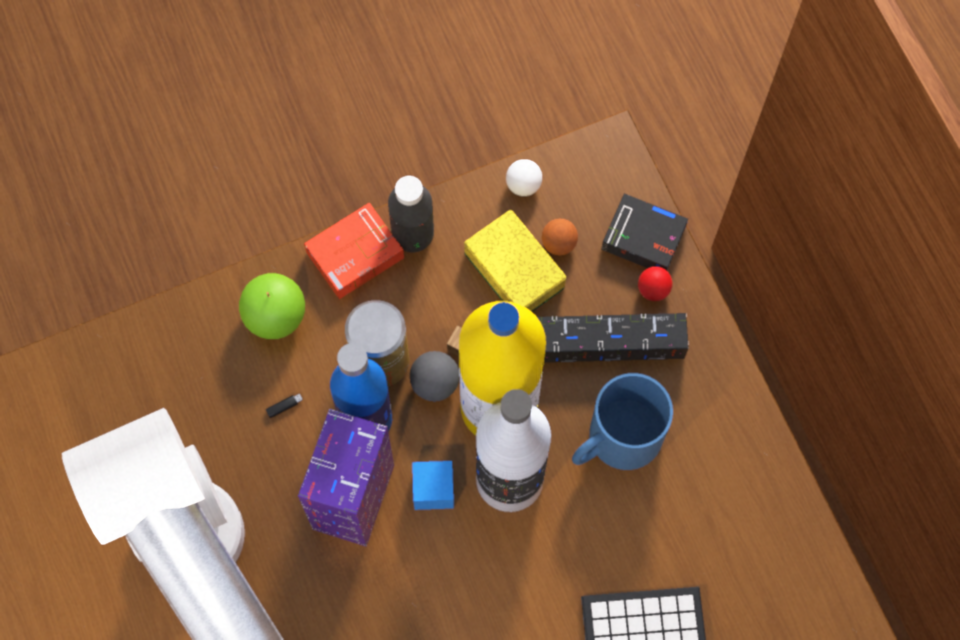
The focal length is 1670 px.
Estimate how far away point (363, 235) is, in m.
1.95
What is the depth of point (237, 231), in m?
2.75
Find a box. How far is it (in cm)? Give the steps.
Pixel: (354, 250)
Opposite edges: (320, 272), (387, 229)
Span in the image = √((387 − 320)² + (272 − 229)²) = 80 px
Real span ≈ 9.4 cm
Depth = focal length × real span / span in the image = 1670 × 9.4 / 80 = 196.2 cm
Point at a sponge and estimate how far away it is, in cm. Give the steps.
Pixel: (514, 263)
Opposite edges: (485, 228), (544, 302)
Span in the image = √((544 − 485)² + (302 − 228)²) = 95 px
Real span ≈ 11.2 cm
Depth = focal length × real span / span in the image = 1670 × 11.2 / 95 = 196.9 cm
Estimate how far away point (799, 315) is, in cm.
244.3
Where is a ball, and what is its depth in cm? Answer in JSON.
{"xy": [559, 237], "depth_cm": 193.6}
